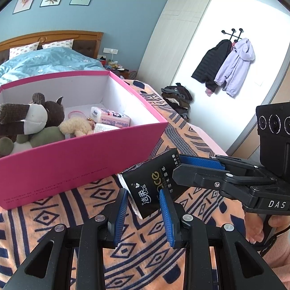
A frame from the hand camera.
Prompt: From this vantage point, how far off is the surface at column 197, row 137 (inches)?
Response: 17.2 in

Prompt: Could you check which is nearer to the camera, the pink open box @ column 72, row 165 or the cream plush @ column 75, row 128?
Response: the pink open box

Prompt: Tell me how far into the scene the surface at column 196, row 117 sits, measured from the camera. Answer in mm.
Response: 1601 mm

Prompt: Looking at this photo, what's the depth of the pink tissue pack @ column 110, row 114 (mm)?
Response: 258 mm

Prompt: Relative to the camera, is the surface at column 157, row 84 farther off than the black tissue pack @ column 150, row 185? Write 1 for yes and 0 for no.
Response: 1

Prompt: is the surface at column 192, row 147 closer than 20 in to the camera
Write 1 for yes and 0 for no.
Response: 1

